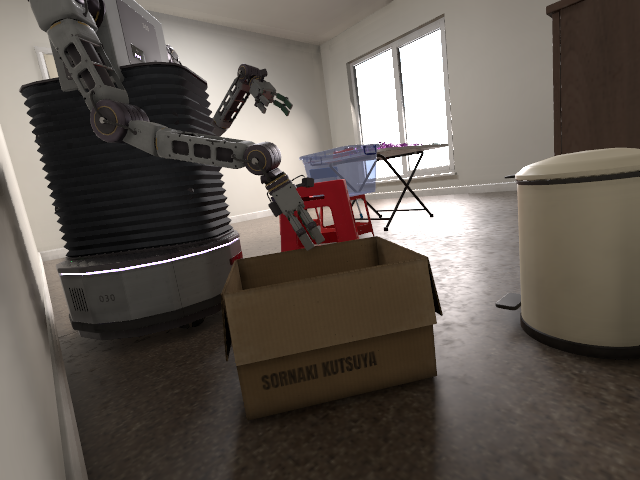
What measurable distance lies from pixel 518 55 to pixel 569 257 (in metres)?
3.820

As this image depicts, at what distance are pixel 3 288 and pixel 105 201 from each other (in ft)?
2.629

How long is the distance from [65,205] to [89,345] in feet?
1.465

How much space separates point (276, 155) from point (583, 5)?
92.0 centimetres

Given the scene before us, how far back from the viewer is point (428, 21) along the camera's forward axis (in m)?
4.103

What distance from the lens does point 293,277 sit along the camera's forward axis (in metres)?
0.854

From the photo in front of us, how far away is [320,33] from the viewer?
5051 millimetres

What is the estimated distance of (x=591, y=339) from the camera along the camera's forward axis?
2.076 ft

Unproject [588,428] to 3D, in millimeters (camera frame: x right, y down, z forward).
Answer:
(389, 273, 481)

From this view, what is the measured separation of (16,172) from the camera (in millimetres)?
3157

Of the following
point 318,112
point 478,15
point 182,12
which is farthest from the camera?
point 318,112

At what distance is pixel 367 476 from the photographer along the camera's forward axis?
0.454 metres

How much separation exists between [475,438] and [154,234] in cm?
97.8

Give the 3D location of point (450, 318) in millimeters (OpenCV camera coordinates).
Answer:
(347, 209, 882)

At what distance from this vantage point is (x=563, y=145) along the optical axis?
986 mm

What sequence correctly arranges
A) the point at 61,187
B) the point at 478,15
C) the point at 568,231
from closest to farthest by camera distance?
the point at 568,231 < the point at 61,187 < the point at 478,15

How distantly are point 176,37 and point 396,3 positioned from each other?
9.323ft

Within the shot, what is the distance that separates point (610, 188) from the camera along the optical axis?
0.572 m

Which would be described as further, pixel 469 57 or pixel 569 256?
pixel 469 57

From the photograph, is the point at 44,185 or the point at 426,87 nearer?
the point at 44,185

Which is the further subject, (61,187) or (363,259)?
(61,187)

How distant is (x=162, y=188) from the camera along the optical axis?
100.5cm

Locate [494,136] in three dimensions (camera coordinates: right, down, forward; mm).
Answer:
(2009, -1191, 3819)
